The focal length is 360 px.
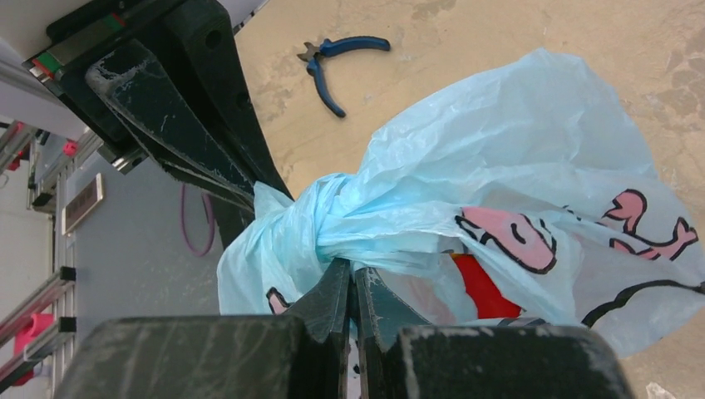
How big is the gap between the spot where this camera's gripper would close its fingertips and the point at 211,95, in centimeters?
9.3

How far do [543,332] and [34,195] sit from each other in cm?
144.3

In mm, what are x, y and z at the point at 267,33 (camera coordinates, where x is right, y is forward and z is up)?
(-161, 630, 300)

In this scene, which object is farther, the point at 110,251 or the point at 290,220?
the point at 110,251

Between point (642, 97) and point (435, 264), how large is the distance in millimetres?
315

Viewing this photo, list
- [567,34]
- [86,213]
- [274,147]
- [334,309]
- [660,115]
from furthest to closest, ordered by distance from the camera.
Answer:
[86,213], [274,147], [567,34], [660,115], [334,309]

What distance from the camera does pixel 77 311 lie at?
690mm

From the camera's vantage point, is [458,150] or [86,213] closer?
[458,150]

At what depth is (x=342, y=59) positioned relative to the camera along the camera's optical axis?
0.52 meters

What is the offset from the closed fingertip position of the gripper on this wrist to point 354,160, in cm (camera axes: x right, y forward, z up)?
(-0.4, 31.1, 8.3)

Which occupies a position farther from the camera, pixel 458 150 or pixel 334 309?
pixel 458 150

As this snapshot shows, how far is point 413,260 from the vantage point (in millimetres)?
126

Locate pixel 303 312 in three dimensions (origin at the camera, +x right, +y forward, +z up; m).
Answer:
(-0.013, 0.085, -0.025)

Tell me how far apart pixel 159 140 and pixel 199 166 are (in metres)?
0.02

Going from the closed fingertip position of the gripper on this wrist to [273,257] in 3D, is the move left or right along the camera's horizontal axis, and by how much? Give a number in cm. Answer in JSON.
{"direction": "left", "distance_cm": 3.1}

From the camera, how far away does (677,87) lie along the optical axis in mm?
305

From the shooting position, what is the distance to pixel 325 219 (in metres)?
0.13

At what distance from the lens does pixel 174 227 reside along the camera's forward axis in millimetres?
603

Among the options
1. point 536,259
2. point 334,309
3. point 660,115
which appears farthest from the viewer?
point 660,115

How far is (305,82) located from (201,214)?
0.869 feet

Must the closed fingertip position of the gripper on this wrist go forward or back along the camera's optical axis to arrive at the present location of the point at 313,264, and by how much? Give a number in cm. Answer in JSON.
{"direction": "back", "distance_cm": 2.2}

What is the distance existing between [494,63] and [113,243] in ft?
2.38

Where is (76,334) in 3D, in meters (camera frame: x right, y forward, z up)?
(-0.531, 0.670, -0.245)

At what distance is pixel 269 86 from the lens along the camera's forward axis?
0.58 m

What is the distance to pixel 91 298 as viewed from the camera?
2.225 ft

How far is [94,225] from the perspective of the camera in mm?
746

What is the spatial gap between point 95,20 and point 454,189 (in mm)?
136
